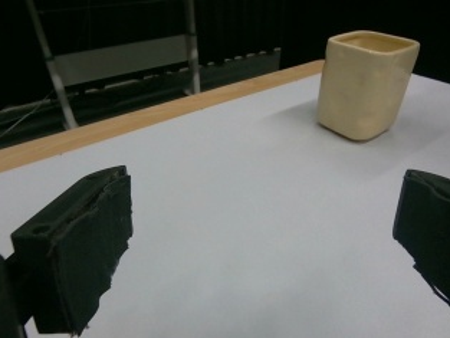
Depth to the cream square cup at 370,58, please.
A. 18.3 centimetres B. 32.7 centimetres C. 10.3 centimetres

B

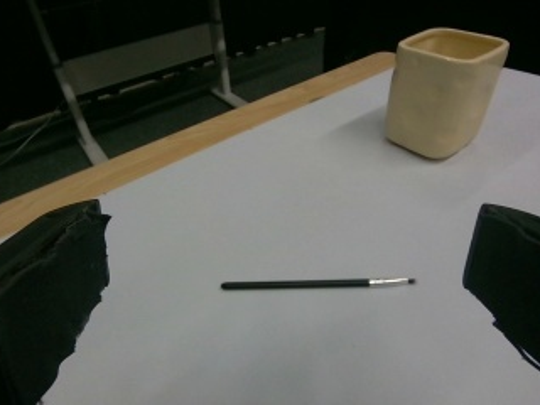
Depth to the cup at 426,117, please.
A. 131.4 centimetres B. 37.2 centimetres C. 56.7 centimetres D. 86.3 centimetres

B

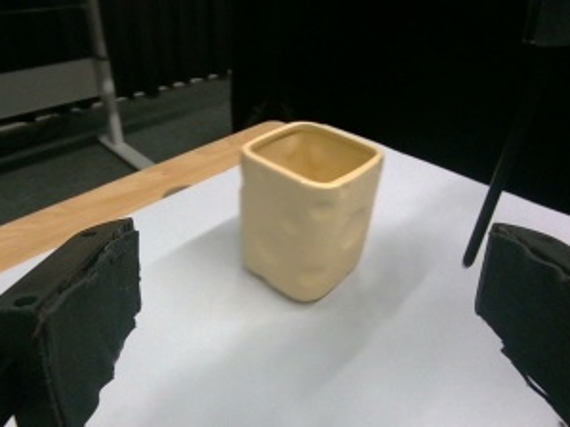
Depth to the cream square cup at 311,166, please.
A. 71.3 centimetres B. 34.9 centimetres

B

